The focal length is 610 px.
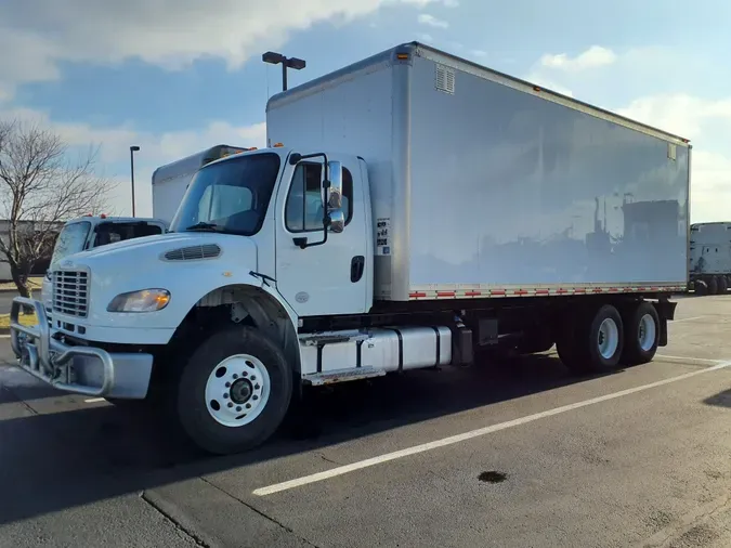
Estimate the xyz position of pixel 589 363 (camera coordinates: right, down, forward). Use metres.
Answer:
(3.61, 1.44, 9.74)

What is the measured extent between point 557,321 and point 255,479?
665 cm

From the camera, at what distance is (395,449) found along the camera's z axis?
18.6 ft

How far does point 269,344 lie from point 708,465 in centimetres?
407

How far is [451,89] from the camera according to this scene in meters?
7.24

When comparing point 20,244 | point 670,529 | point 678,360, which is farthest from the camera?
point 20,244

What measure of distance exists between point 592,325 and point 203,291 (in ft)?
22.2

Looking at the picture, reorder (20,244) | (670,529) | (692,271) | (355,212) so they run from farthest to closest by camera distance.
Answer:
(692,271) → (20,244) → (355,212) → (670,529)

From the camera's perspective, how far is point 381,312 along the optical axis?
724 centimetres

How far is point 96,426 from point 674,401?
22.9 ft

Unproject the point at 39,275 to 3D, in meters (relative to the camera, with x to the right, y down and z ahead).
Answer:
(-16.56, 0.08, 30.77)

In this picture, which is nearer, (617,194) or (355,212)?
(355,212)

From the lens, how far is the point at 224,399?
17.9ft

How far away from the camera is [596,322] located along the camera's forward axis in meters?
9.81

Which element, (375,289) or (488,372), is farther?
(488,372)

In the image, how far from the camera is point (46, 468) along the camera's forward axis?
5023 mm

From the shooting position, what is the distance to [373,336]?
6840 millimetres

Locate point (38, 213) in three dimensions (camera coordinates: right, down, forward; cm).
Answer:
(-850, -156, 1574)

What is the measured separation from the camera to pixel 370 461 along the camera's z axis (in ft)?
17.4

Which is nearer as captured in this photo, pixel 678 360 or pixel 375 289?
pixel 375 289

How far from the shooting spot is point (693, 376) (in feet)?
31.8

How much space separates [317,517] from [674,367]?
8623mm

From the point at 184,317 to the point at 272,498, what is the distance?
5.98 feet
